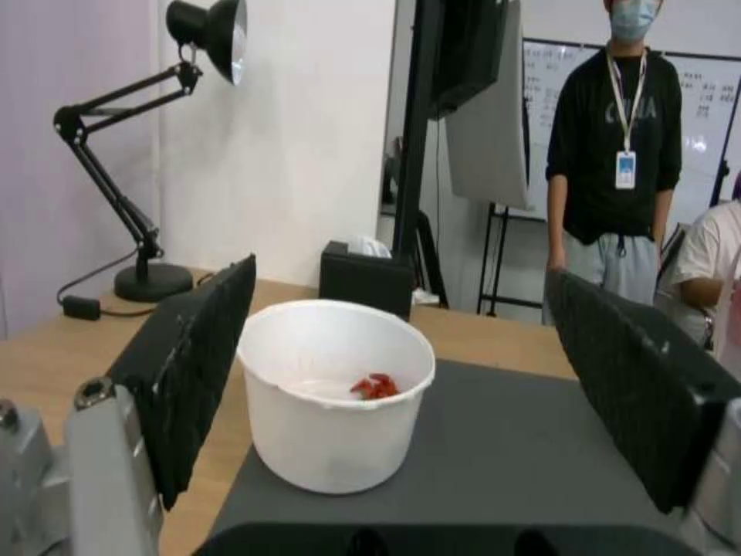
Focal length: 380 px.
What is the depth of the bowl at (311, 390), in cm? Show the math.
Physical size ≈ 18.2 cm
Edge pixels: (245, 372), (415, 420)
Size in the image = √((415 - 245)² + (420 - 372)²) = 177 px
Distance from the camera = focal length · physical size / size in the image = 380 · 18.2 / 177 = 39.1 cm
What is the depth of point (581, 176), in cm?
164.6
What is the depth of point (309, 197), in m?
0.91
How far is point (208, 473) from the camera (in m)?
0.40
